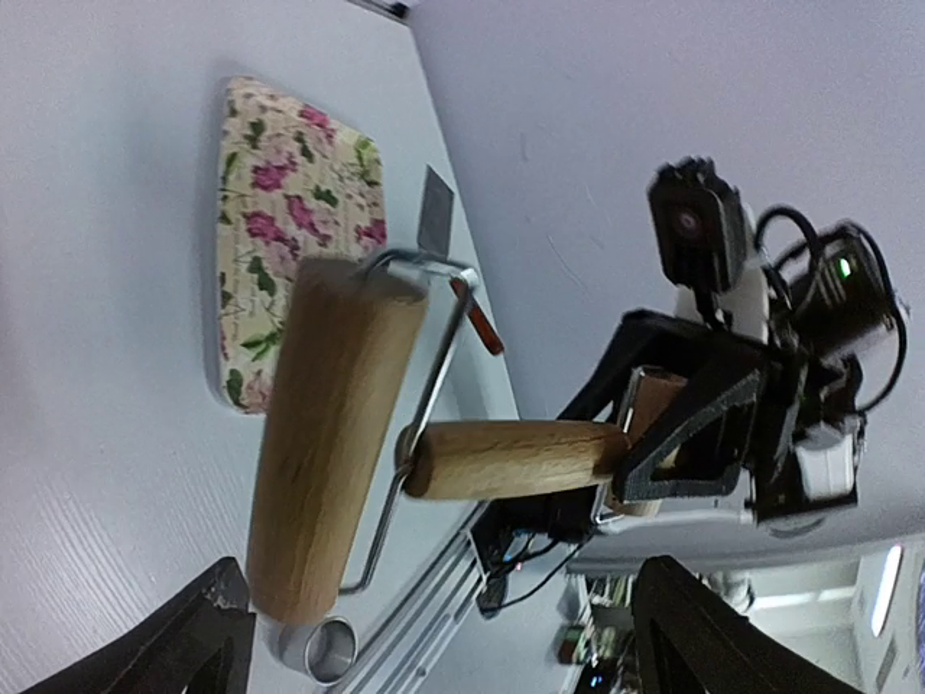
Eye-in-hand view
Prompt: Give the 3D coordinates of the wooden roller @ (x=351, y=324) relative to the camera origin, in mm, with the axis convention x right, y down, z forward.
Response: [-20, -3, 97]

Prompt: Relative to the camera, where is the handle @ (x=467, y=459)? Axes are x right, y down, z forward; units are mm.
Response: [5, 34, 135]

